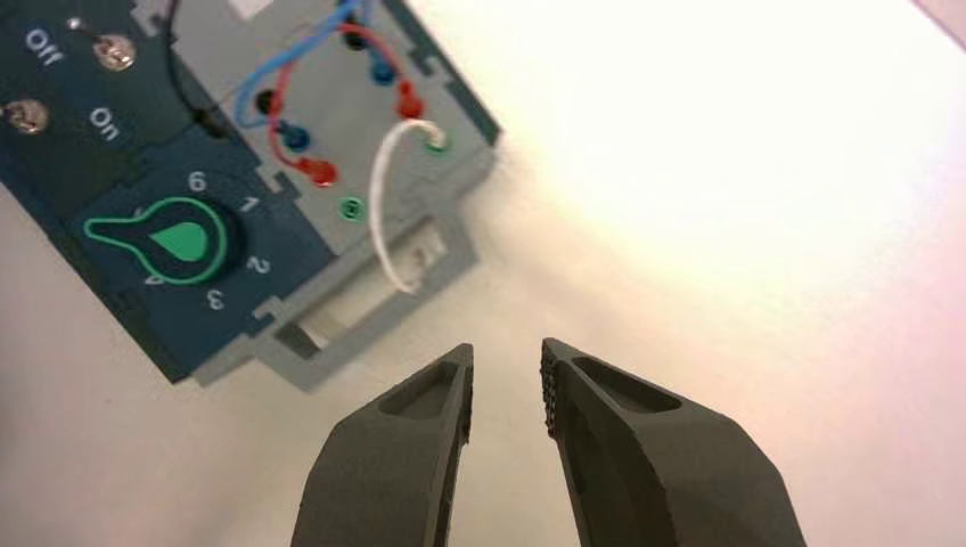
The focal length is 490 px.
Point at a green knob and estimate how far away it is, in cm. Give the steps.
Location: (172, 236)
Edges: (149, 206), (170, 283)
Apparent size = √((170 − 149)² + (283 − 206)²) = 80 px
True size ≈ 3.8 cm
Distance from the camera = focal length × true size ÷ apparent size = 490 × 3.8 ÷ 80 = 23.3 cm
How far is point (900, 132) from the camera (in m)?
0.351
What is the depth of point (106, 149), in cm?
24.5
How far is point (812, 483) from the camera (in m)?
0.363
